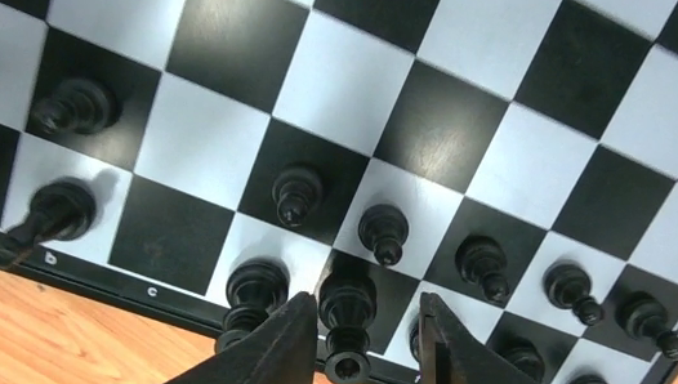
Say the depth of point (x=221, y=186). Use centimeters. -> 17.0
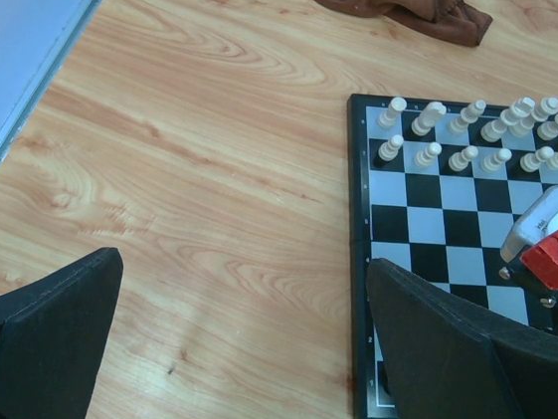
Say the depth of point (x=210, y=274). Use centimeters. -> 35.5
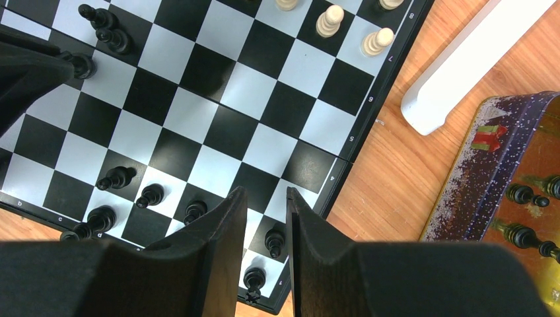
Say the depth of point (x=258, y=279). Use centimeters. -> 22.1
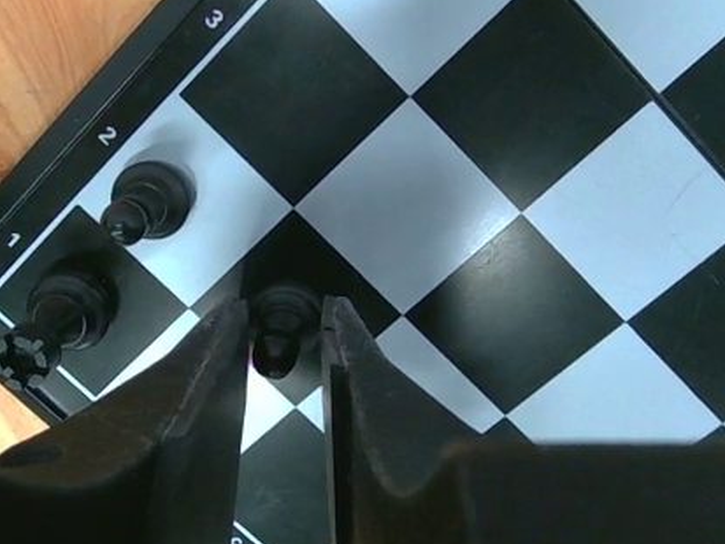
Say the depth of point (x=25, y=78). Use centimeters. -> 15.8
